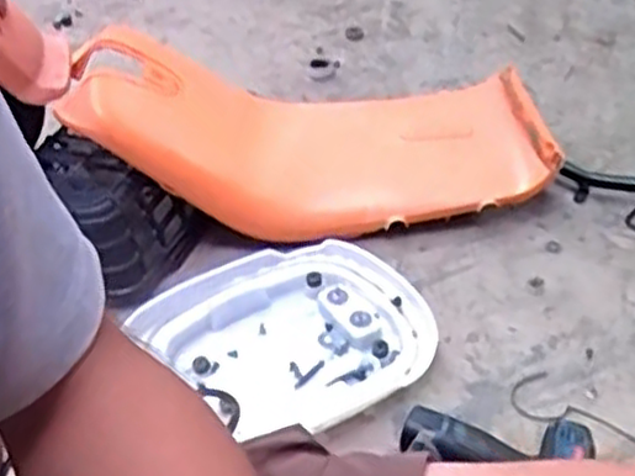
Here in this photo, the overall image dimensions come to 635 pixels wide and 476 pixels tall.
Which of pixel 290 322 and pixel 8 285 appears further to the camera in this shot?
pixel 290 322

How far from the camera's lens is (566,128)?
47.61 inches

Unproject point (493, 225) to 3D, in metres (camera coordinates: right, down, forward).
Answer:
(0.224, -0.016, 1.095)

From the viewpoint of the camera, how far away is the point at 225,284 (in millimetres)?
1043

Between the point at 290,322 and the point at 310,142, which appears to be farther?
the point at 310,142

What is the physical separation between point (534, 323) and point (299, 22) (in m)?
0.738

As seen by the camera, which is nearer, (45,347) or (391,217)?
(45,347)

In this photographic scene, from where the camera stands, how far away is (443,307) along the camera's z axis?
1.020 meters

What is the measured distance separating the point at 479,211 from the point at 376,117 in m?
0.216

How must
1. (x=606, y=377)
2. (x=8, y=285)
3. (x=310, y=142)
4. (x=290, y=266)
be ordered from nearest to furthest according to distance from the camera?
(x=8, y=285), (x=606, y=377), (x=290, y=266), (x=310, y=142)

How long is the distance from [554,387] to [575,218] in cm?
26.6

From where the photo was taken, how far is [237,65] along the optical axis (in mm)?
1434

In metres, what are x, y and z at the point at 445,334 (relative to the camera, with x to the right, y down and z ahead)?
(0.149, 0.113, 1.002)

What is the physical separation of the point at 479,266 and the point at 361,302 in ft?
0.525

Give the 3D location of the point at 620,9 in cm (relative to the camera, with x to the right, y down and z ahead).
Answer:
(47.5, -35.9, 136.1)

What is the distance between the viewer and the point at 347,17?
4.774 ft

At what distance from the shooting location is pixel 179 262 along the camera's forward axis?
109.3 cm

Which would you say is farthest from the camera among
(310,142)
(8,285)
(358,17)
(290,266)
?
(358,17)

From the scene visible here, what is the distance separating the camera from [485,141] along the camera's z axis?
110.2 cm

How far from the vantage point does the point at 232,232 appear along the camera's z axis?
1095 millimetres

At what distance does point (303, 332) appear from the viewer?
0.991 metres

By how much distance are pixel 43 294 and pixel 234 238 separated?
0.787 m

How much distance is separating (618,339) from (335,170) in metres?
0.451
